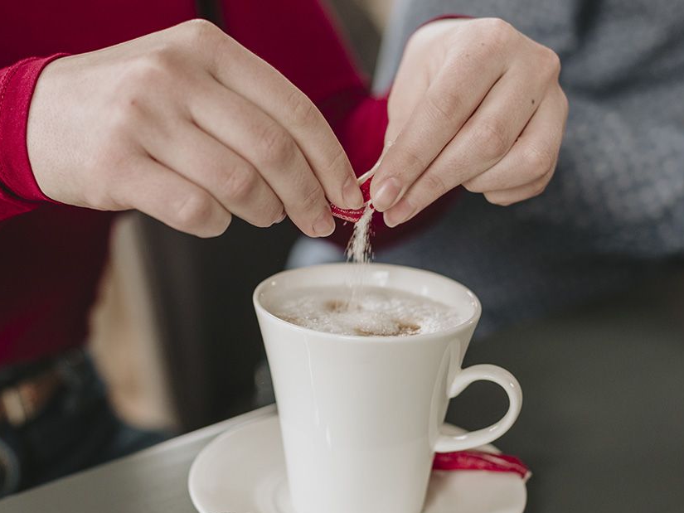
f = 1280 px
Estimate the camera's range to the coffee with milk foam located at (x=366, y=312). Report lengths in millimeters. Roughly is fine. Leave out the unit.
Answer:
508
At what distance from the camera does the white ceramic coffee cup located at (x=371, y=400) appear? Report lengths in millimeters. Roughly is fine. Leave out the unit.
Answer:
469
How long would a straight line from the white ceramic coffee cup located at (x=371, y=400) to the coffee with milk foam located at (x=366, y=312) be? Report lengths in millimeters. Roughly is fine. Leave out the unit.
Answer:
51
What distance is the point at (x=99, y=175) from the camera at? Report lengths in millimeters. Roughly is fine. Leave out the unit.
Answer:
441
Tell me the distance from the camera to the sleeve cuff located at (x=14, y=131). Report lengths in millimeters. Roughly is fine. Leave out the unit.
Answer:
460
